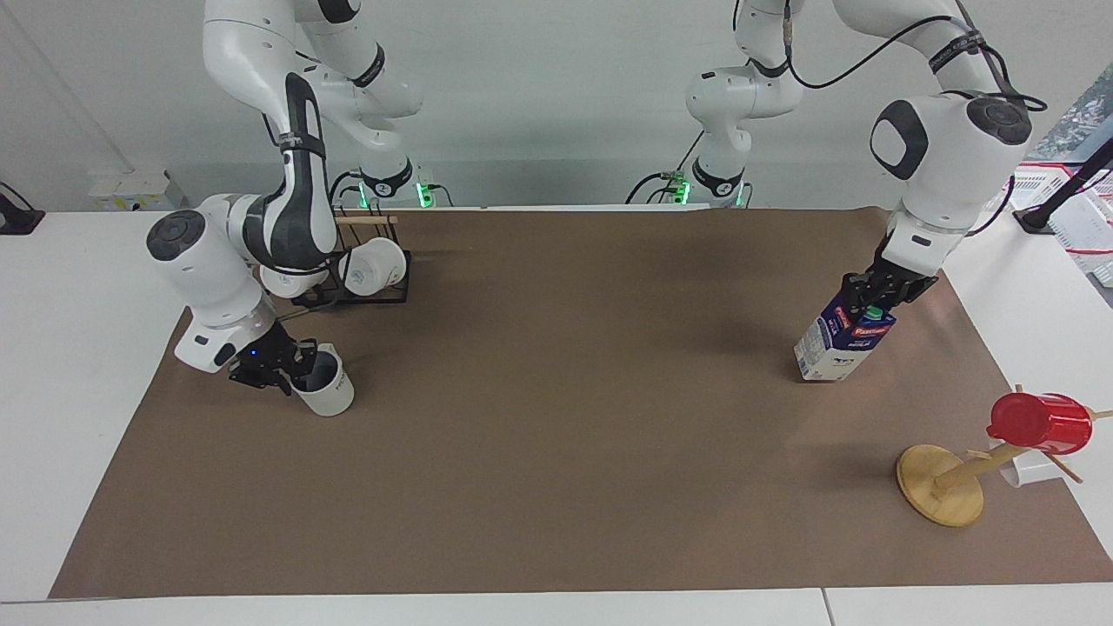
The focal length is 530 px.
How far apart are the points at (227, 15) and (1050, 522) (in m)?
1.422
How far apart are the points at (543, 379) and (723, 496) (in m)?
0.365
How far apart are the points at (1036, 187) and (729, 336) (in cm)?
222.7
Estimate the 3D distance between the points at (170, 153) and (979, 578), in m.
2.363
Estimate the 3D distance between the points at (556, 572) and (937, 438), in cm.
70.4
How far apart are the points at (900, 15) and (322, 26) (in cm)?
89.3
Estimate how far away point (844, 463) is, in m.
0.904
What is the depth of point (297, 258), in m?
0.697
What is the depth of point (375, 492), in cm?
86.0
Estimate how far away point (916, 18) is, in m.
0.719
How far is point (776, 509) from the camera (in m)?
0.859
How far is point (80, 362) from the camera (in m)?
0.988
